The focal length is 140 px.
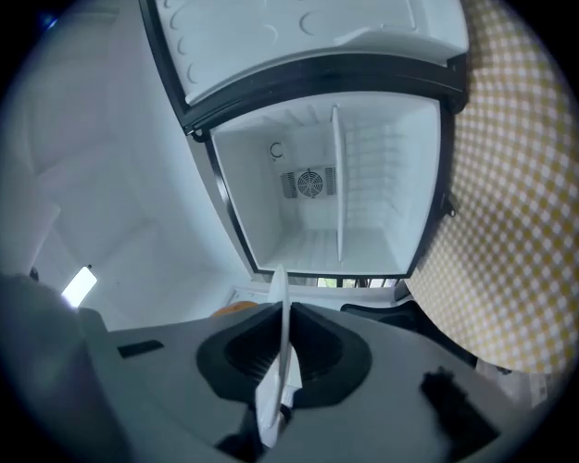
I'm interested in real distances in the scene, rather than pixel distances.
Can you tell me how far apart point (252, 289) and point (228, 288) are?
0.388 meters

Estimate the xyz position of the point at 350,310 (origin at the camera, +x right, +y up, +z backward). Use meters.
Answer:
(0.464, -0.601, -0.927)

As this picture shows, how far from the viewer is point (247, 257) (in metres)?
0.387

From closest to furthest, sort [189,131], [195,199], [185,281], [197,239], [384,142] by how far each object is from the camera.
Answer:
1. [189,131]
2. [384,142]
3. [195,199]
4. [197,239]
5. [185,281]

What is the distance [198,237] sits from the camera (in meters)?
1.751

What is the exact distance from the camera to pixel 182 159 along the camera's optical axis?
1.094m

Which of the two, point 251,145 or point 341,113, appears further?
point 251,145

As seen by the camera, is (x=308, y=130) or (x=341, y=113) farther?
(x=308, y=130)

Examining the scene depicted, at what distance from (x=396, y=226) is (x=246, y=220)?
0.403 metres

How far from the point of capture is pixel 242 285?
5.881 ft

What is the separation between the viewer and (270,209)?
44.1 cm

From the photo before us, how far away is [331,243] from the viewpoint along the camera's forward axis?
43.5 centimetres

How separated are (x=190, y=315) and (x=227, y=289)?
645 millimetres

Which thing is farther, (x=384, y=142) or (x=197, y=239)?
(x=197, y=239)

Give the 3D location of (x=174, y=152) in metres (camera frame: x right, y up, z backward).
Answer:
(-1.158, 0.803, -1.069)

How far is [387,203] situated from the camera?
38.5 cm

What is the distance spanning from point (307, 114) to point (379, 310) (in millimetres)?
1143

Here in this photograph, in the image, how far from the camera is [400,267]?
298mm

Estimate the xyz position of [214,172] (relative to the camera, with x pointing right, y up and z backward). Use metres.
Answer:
(-0.159, 0.125, -0.265)

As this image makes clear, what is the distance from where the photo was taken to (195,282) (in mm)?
1979

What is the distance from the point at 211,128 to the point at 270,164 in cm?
23.5

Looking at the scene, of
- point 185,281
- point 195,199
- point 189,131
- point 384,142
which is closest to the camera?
point 189,131

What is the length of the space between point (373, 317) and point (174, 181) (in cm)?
229.2
